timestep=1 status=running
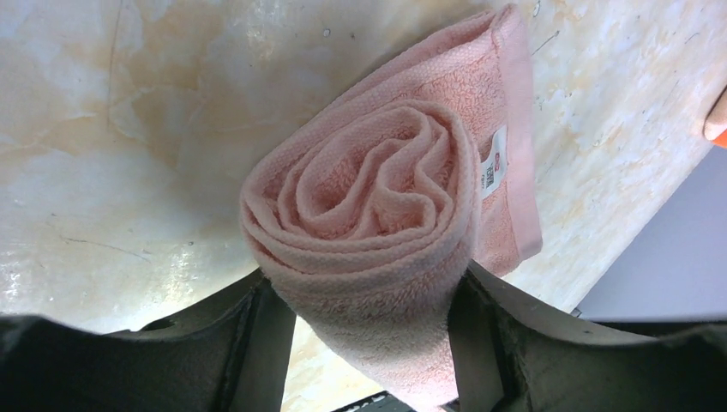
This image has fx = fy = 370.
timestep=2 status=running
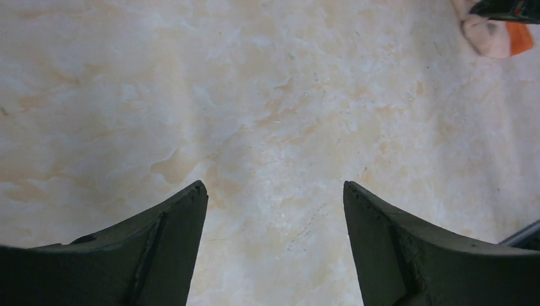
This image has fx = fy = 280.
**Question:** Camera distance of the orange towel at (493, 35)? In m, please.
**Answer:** The camera is 0.440 m from the orange towel at (493, 35).

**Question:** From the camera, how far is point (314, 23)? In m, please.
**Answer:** I'd estimate 0.328 m.

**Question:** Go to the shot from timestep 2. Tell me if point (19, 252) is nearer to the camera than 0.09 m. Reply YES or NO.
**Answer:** YES.

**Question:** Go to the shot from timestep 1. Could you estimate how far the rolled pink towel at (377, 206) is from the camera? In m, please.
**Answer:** 0.110 m, roughly.

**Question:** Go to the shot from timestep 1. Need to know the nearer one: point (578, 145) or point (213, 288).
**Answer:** Point (213, 288), I think.

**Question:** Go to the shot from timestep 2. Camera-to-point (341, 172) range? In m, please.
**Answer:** Roughly 0.336 m.

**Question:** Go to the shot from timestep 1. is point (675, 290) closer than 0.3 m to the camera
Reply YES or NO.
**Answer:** NO.

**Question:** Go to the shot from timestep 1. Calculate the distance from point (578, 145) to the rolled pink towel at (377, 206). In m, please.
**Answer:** Somewhere around 0.221 m.

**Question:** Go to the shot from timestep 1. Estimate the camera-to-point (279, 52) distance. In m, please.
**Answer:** It's about 0.107 m away.

